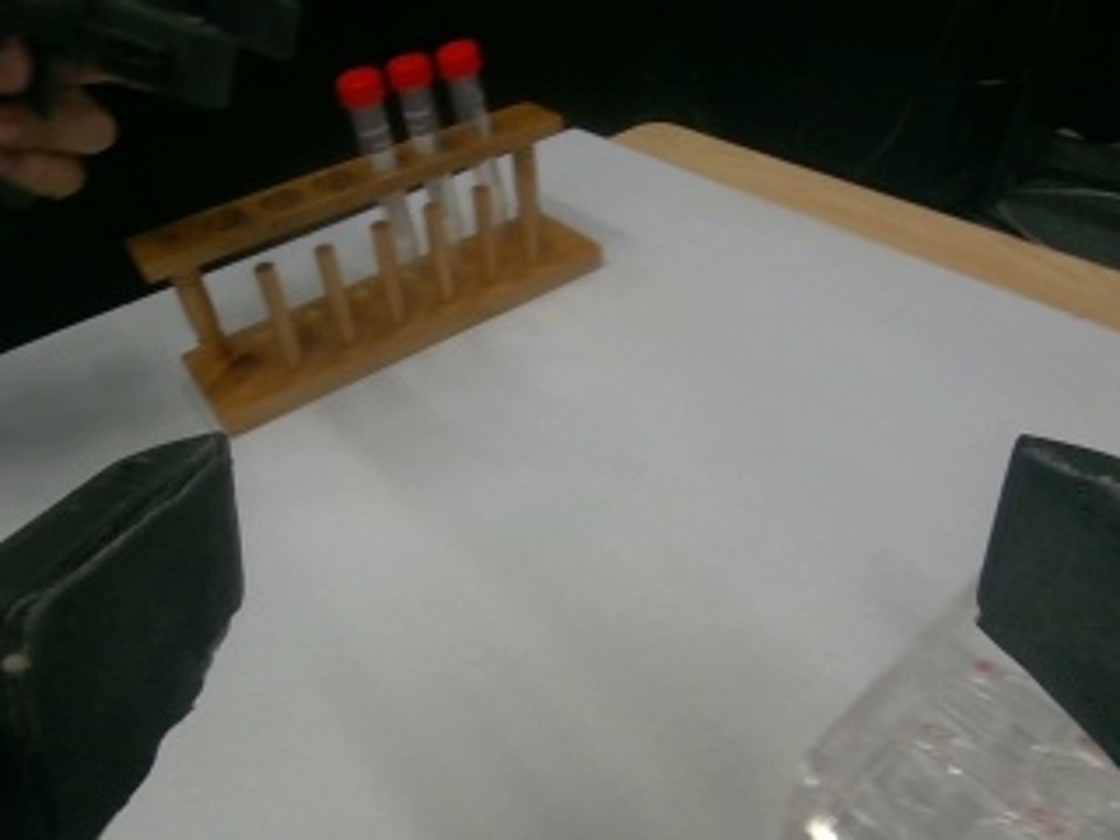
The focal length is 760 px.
Estimate the physical length of the wooden tube rack from the picture. -> 0.20 m
Would the wooden tube rack make it through a 0.2 m-wide passage? Return a boolean. -> true
